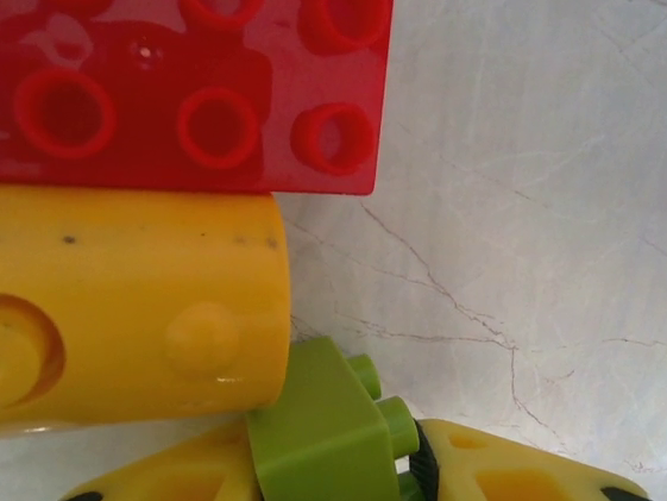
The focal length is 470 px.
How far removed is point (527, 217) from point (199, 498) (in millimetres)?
86

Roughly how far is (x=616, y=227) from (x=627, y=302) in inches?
0.92

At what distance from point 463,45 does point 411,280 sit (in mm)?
47

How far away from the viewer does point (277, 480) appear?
61 mm

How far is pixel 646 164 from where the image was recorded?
4.50 inches

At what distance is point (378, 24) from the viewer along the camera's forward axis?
0.064 meters

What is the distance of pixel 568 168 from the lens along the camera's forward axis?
106 millimetres

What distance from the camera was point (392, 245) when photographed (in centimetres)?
9.5

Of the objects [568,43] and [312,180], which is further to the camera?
[568,43]

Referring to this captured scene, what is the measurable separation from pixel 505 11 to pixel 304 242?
0.060 metres

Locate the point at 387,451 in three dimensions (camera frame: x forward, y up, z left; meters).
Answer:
(0.064, -0.028, -0.008)

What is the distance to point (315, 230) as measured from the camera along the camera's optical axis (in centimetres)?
8.8

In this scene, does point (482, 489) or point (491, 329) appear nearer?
point (482, 489)

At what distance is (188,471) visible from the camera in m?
0.068

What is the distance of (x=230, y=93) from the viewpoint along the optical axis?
0.058 meters

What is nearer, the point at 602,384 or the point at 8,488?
the point at 8,488

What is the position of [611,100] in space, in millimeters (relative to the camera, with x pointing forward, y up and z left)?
(106, 34, -64)
